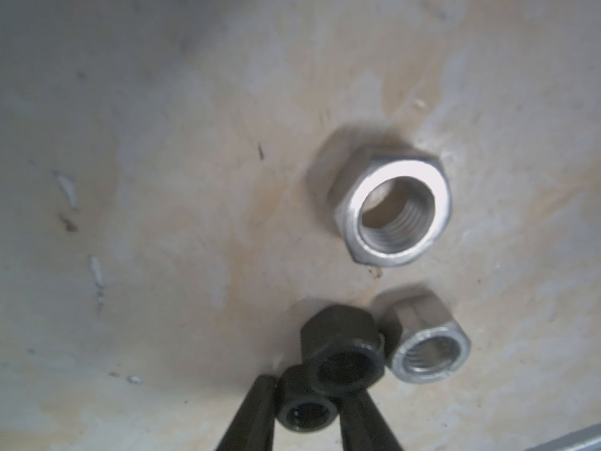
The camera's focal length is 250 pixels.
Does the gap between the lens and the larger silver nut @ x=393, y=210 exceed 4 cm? Yes.
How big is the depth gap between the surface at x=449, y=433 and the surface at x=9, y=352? 3.7 cm.
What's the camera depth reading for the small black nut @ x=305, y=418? 8.5 cm.
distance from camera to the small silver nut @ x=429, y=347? 7.7 cm.
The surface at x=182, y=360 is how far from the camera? 8.3 cm.
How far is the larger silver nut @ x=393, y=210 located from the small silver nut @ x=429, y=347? 4.5 cm.
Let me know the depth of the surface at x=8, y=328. 7.3 cm.
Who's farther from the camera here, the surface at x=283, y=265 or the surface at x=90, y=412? The surface at x=90, y=412.
